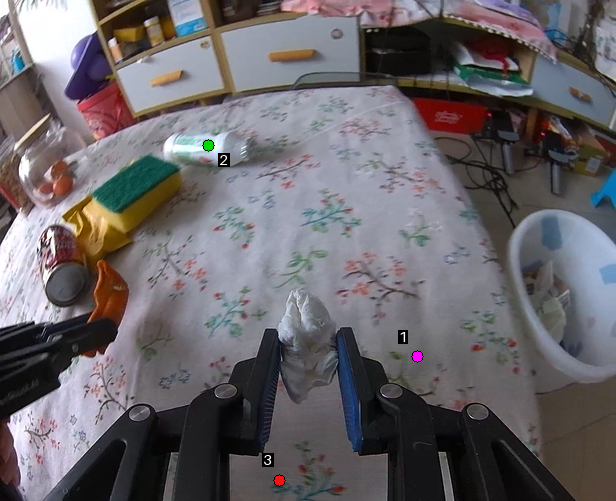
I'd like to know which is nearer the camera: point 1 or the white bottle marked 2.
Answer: point 1
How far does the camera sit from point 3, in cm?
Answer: It's about 11.0 cm away.
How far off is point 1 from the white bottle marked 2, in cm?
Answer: The distance is about 27.3 cm.
